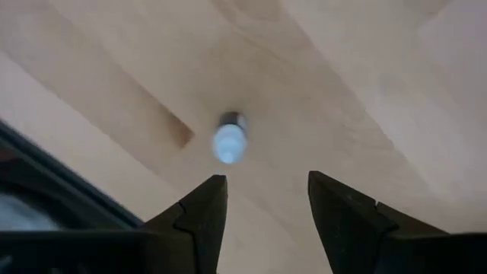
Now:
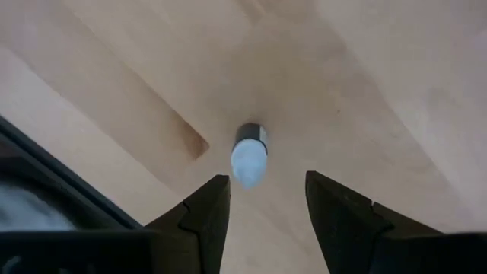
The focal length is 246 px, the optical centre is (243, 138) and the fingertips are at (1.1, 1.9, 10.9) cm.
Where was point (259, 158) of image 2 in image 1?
[239, 142]
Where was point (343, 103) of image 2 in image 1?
[312, 92]
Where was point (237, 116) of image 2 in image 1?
[218, 106]
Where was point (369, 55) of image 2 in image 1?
[331, 48]
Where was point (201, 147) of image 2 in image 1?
[186, 135]
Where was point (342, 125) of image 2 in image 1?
[312, 112]
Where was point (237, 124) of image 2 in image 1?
[218, 113]
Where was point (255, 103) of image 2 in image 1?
[234, 93]
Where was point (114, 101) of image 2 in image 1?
[105, 98]
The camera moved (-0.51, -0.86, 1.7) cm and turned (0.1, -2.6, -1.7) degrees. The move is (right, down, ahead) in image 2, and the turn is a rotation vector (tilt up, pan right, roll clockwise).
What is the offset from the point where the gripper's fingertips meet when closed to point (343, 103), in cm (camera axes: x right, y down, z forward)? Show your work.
Match in image 1: (312, 92)
Lens distortion: small
Without the rotation = (312, 92) rotated by (-0.1, 2.6, 1.7) degrees = (326, 94)
Disparity in x = 326 - 343 = -17 px
Pixels from centre = 326 - 243 = 83 px
Depth = (focal length * move right - pixels from centre * move ahead) / disparity = (246 * (-0.51) - 83 * 1.7) / (-17) = (-125.46 - 141.1) / (-17) = -266.56 / (-17) = 15.7 cm
Right of the camera = (x - centre x) * depth / focal length = (343 - 243) * 15.7 / 246 = 6.4 cm
Down from the camera = (y - centre y) * depth / focal length = (103 - 138) * 15.7 / 246 = -2.2 cm
Offset = (right, down, depth) - fingertips = (6.4, -2.2, 15.7) - (1.1, 1.9, 10.9) = (5.3, -4.1, 4.8) cm
Between the fingers? no
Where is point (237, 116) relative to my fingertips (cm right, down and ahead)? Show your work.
Match in image 1: (218, 106)
Lens distortion: small
Without the rotation = (218, 106) rotated by (-0.1, 2.6, 1.7) degrees = (230, 106)
Disparity in y = 106 - 116 = -10 px
Pixels from centre = 106 - 138 = -32 px
Depth = (focal length * move down - pixels from centre * move ahead) / disparity = (246 * (-0.86) - (-32) * 1.7) / (-10) = (-211.56 - (-54.4)) / (-10) = -157.16 / (-10) = 15.7 cm
Right of the camera = (x - centre x) * depth / focal length = (237 - 243) * 15.7 / 246 = -0.4 cm
Down from the camera = (y - centre y) * depth / focal length = (116 - 138) * 15.7 / 246 = -1.4 cm
Offset = (right, down, depth) - fingertips = (-0.4, -1.4, 15.7) - (1.1, 1.9, 10.9) = (-1.5, -3.3, 4.8) cm
Between the fingers? no
